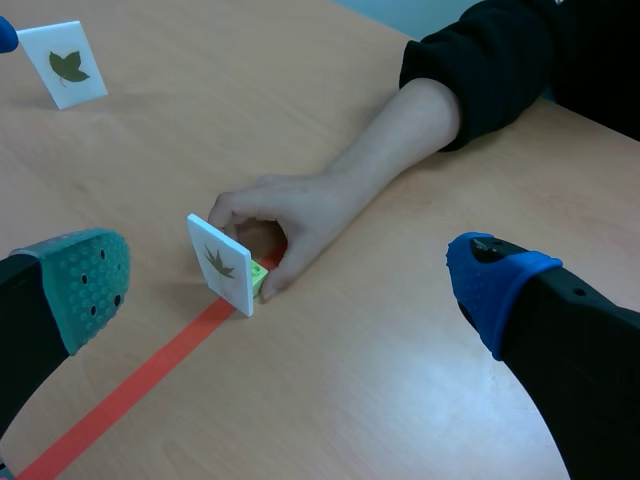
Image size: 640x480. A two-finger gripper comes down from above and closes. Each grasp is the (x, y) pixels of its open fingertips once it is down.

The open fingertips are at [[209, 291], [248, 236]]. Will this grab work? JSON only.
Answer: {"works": true}

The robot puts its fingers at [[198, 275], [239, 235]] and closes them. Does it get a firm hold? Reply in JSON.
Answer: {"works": true}

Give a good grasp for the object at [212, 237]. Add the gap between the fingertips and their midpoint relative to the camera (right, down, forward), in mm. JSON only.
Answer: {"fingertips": [[181, 231], [261, 287]], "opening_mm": 84, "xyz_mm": [-83, 16, 306]}

